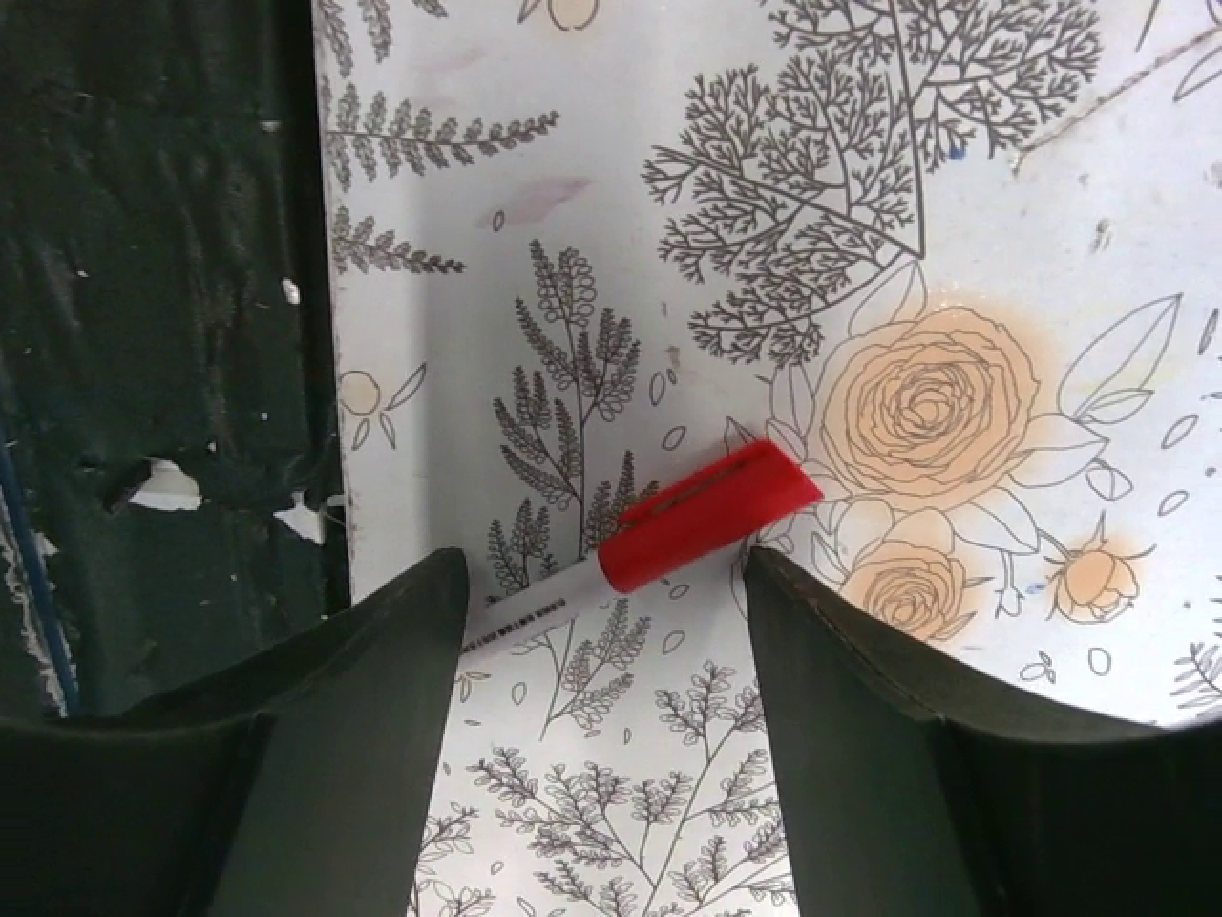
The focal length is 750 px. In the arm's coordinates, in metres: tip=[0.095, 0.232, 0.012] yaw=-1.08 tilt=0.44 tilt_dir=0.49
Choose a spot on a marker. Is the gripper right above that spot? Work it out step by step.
Marker: at (753, 488)
Where the gripper would land: (604, 563)
Error right in the picture ≈ 0.027 m
Error up in the picture ≈ 0.019 m
Picture right, in the arm's axes = (cos(yaw), sin(yaw)) = (cos(-1.08), sin(-1.08)) = (0.471, -0.882)
Picture up, in the arm's axes = (-sin(yaw), cos(yaw)) = (0.882, 0.471)
Move = error right · picture right + error up · picture up = 0.027 · (0.471, -0.882) + 0.019 · (0.882, 0.471) = (0.029, -0.015) m
New position = tip + move = (0.095, 0.232) + (0.029, -0.015) = (0.124, 0.217) m
Length of the move = √(0.029² + (-0.015)²) = 0.033 m
Lined up (within 0.02 m)? 0.033 ≥ 0.02, so no
